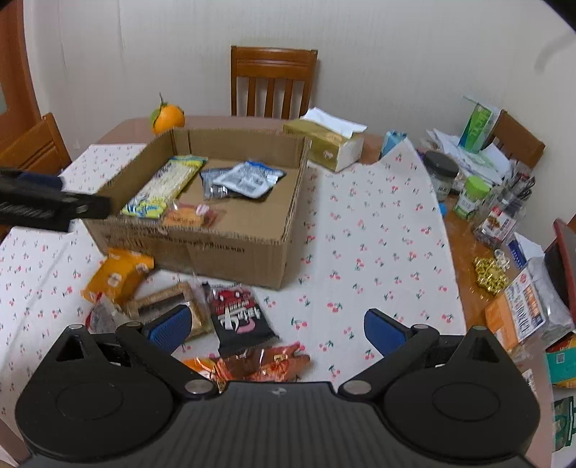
**Question:** Depth ordering question: the spot at (79, 111) in front of the orange bag located at (117, 275) relative to the camera?
a: No
b: Yes
**Answer:** a

**Question:** I'm wondering how far the gold tissue box located at (323, 142) is from the small orange-red pack located at (190, 215).
a: 269 mm
b: 486 mm
**Answer:** a

**Question:** If I'm looking through this camera, how far away is the small orange-red pack located at (190, 215)?
a: 319 mm
b: 1283 mm
c: 640 mm
d: 159 mm
**Answer:** a

